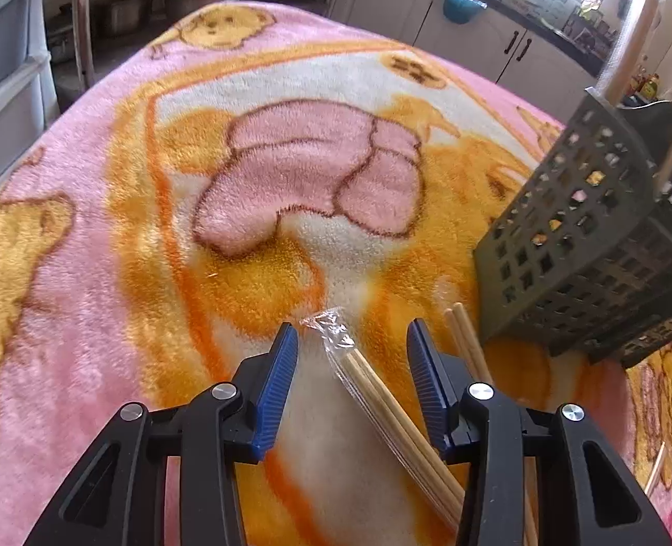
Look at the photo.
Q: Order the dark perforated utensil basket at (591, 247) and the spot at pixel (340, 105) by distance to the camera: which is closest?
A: The dark perforated utensil basket at (591, 247)
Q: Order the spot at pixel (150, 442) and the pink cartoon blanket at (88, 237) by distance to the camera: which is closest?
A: The spot at pixel (150, 442)
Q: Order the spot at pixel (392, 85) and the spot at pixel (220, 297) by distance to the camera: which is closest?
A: The spot at pixel (220, 297)
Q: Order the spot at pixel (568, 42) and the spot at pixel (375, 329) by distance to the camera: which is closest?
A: The spot at pixel (375, 329)
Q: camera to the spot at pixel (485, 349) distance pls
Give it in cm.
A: 15.3cm
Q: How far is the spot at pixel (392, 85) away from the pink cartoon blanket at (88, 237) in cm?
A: 30.4cm
